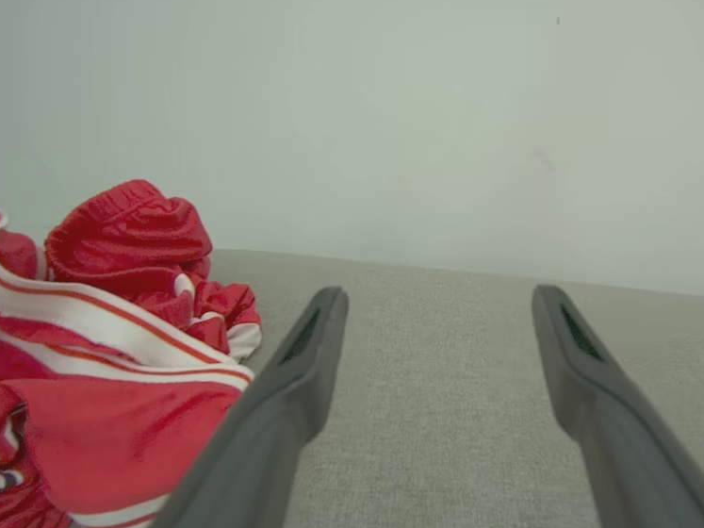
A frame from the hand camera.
Prompt: nearer the camera? the point at (235, 493) or the point at (485, 312)
Response: point at (235, 493)

Prompt: distance camera the point at (542, 429)
(Unit: centimetres) Roughly is fine. Number only.
Response: 24

Prompt: Which of the two, the point at (314, 361) or the point at (239, 165), is further from the camera?
Response: point at (239, 165)

